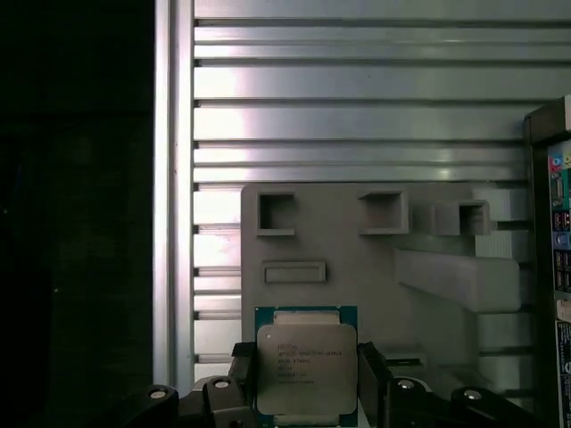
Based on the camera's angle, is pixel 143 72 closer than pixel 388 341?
No

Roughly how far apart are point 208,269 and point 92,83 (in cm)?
111.8

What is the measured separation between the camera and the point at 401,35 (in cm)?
34.3

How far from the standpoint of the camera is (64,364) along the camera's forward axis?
112.0 centimetres

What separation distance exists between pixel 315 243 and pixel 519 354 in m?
0.222

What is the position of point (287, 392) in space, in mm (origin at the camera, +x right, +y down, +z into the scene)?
(2, 73, 147)

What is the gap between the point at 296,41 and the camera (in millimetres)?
341

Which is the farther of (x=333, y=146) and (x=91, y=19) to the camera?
(x=91, y=19)

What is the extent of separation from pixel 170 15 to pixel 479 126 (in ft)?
1.043

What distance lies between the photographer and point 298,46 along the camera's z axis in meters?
0.340

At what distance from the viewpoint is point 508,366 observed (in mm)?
331

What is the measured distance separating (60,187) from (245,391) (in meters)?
1.262

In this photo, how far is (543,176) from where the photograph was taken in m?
0.320

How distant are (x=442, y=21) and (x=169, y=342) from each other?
0.405m

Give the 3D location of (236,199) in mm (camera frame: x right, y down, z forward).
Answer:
(-44, -17, 333)

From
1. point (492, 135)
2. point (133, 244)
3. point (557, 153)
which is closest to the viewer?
point (557, 153)

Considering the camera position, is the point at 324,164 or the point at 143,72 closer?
the point at 324,164

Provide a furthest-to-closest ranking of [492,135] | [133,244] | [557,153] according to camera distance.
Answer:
[133,244]
[492,135]
[557,153]

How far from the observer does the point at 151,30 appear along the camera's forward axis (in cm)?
117.7

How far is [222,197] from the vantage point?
13.09 inches

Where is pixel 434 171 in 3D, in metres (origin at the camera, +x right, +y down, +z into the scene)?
(0.144, -0.044, 0.338)

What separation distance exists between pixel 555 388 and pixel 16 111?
1.488 meters

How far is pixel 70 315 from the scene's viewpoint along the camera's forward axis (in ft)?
3.698
